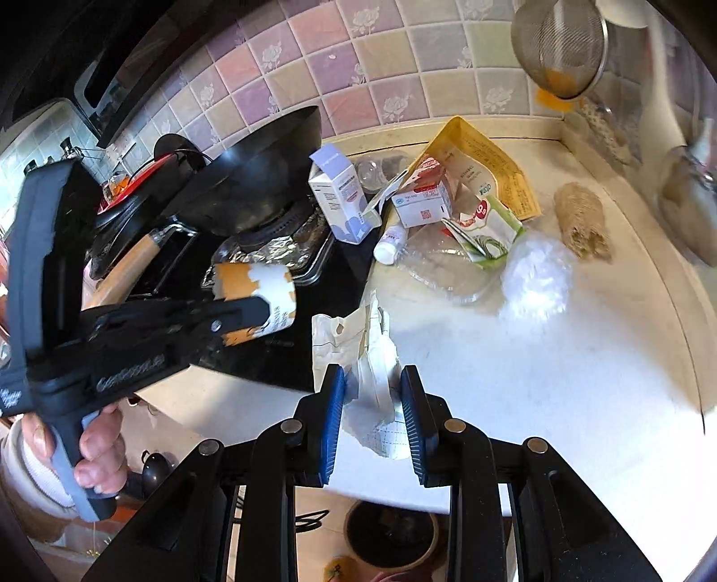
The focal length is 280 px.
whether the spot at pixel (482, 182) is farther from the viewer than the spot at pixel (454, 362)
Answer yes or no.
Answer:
yes
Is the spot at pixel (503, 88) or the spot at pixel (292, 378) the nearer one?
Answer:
spot at pixel (292, 378)
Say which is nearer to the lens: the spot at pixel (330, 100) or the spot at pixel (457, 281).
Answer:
spot at pixel (457, 281)
